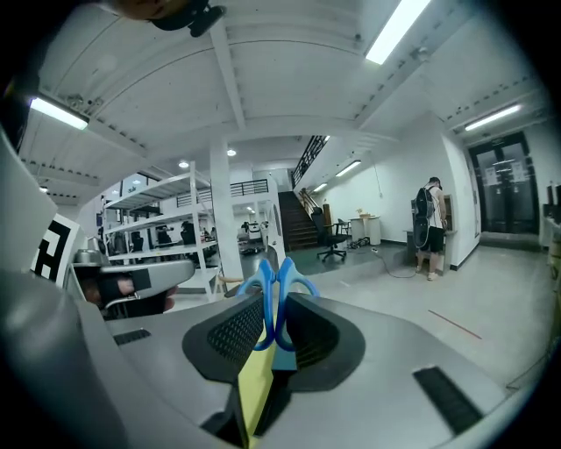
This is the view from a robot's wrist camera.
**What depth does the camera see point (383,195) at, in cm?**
That's 270 cm.

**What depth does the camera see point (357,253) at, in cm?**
That's 251 cm.

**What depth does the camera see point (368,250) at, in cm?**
That's 253 cm.

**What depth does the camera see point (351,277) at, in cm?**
That's 191 cm.

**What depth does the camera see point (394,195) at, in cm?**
That's 240 cm.

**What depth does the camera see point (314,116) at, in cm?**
That's 170 cm.

